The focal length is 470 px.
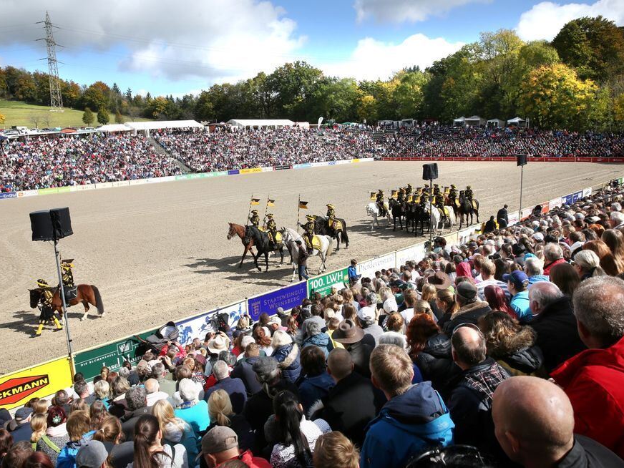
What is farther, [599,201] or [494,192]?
[494,192]

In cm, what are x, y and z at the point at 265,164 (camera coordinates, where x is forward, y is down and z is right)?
(5749, -847, -578)

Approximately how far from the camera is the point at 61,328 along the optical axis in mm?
12235

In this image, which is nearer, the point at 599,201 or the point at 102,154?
the point at 599,201

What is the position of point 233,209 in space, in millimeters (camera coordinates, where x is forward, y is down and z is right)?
(28292, -1493, -4754)

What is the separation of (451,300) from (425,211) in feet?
49.2

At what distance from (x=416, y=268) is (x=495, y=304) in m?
5.61

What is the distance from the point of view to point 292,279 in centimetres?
1537

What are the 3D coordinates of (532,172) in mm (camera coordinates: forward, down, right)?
(39105, -5066, 18045)

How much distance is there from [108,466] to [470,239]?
12.8m

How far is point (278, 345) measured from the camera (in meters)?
5.06

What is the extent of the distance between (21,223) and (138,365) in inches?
922

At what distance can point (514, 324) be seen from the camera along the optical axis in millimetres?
3486

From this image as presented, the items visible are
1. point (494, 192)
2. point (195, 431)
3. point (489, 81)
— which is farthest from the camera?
point (489, 81)

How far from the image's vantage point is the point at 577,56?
63.7 metres

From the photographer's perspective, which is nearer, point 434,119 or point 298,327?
point 298,327

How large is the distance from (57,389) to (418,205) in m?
15.6

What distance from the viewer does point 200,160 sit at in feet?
181

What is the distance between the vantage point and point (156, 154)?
2145 inches

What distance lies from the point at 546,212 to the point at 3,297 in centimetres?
2071

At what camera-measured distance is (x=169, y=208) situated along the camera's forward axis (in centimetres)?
2960

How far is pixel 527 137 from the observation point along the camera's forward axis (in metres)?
55.1

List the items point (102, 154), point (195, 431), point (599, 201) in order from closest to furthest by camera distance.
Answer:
1. point (195, 431)
2. point (599, 201)
3. point (102, 154)
